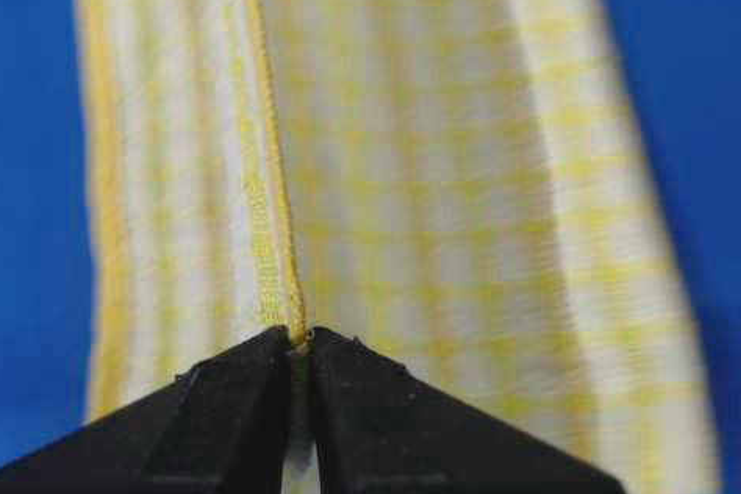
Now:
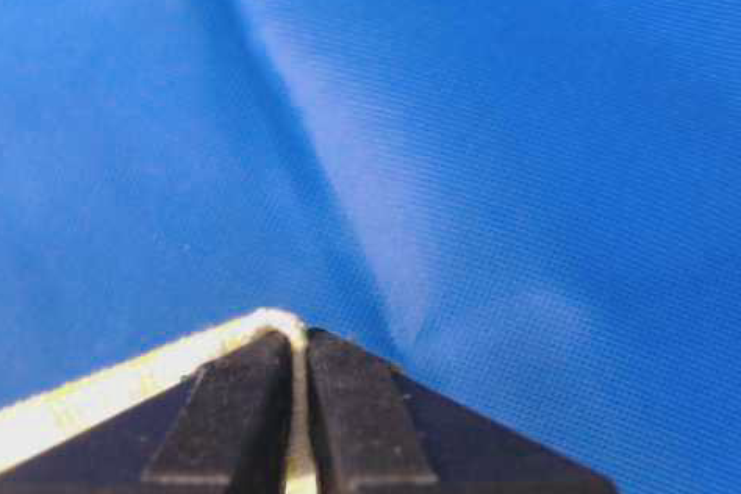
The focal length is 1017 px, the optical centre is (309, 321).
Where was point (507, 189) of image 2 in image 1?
out of view
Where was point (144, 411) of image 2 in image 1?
on the gripper
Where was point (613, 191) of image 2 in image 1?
out of view
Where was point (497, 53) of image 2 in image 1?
out of view
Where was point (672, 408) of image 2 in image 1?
out of view
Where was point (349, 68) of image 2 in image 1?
out of view
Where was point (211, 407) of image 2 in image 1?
on the gripper
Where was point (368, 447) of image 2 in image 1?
on the gripper
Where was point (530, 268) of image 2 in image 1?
out of view
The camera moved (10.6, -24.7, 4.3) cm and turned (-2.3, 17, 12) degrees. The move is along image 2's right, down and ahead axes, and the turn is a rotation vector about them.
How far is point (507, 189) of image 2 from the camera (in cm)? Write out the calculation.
Same point in image 1: out of view, so can't triangulate
Depth ≈ 25.1 cm
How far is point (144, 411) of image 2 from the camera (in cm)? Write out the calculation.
Same point in image 1: it moves with the camera, so can't triangulate
Depth ≈ 10.8 cm
